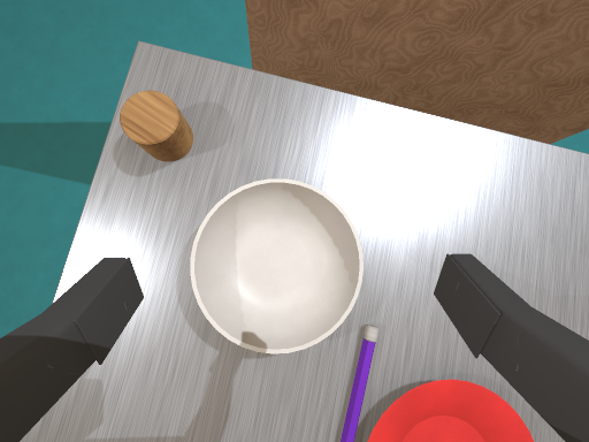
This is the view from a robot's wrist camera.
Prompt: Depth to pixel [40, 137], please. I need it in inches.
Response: 40.8 in

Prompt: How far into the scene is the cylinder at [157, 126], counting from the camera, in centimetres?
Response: 19.6 cm

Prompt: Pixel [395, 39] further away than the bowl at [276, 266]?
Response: yes

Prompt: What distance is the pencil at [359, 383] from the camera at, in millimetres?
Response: 213 mm

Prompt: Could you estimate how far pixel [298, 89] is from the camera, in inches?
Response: 9.9 in

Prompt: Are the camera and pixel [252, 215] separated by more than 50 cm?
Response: no

